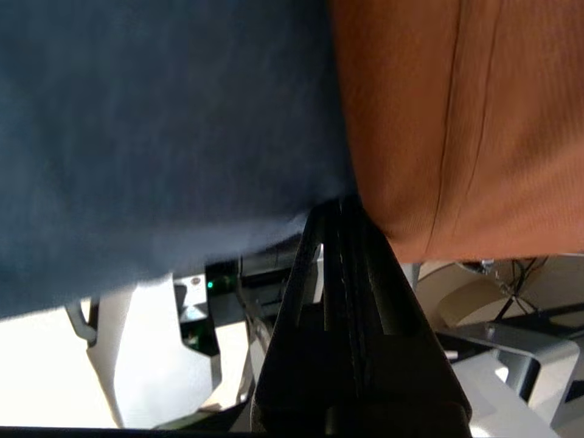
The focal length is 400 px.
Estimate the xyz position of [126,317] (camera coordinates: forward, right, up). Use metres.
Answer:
(0.535, -0.222, -0.133)

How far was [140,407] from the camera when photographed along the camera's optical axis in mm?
622

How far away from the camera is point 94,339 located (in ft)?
1.891

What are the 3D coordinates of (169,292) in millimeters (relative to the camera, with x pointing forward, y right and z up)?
(549, -169, -101)

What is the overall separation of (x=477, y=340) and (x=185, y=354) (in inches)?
17.09

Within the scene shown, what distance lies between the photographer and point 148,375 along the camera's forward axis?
0.599 metres

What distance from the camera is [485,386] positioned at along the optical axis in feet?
1.031

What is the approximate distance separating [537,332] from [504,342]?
4.1 cm

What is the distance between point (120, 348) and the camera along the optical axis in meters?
0.555

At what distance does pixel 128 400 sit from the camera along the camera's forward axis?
1.986 ft

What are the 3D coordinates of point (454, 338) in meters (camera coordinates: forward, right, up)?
(0.367, 0.154, -0.114)

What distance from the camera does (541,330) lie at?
36.9cm

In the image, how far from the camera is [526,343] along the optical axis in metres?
0.352

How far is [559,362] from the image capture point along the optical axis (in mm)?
352
